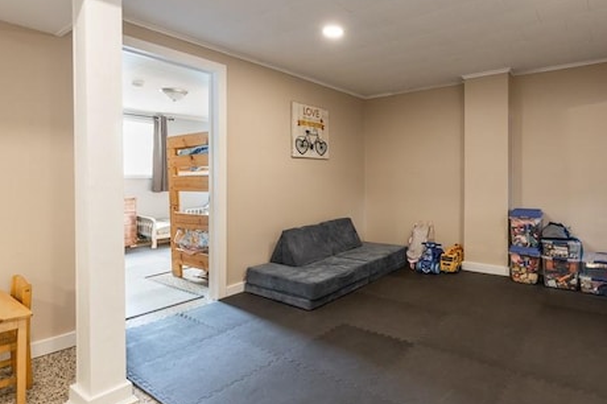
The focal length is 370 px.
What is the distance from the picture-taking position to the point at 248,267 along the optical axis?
4.49 meters

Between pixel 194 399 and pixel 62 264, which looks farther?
pixel 62 264

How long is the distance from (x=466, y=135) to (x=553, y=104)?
1.12 metres

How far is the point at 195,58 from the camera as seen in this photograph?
3.93m

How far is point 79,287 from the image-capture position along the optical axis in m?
2.27

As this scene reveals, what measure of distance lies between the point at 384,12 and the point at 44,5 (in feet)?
8.09

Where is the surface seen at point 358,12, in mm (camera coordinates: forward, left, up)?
(3134, -481, 1617)

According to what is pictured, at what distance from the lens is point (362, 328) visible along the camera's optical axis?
3.29m

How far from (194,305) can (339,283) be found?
5.20 ft

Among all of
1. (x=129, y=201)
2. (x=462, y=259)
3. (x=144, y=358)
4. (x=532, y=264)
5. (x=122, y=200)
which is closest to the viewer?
(x=122, y=200)

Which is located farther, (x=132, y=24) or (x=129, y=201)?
(x=129, y=201)

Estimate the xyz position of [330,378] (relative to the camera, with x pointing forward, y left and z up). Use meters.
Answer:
(2.47, -0.19, -1.19)

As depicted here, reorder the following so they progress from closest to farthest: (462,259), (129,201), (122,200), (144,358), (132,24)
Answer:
(122,200), (144,358), (132,24), (462,259), (129,201)

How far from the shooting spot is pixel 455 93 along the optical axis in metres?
5.40

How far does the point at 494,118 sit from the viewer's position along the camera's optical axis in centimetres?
479

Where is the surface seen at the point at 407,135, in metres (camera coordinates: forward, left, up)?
(5.98, -1.74, 1.10)

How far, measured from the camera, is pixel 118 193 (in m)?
2.26

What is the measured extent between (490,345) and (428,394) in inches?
37.8

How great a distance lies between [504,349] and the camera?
109 inches

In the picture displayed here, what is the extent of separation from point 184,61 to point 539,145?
4482 millimetres

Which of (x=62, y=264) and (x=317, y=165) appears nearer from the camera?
(x=62, y=264)

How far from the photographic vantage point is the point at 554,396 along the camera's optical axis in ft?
6.95

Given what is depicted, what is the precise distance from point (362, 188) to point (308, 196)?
5.01ft
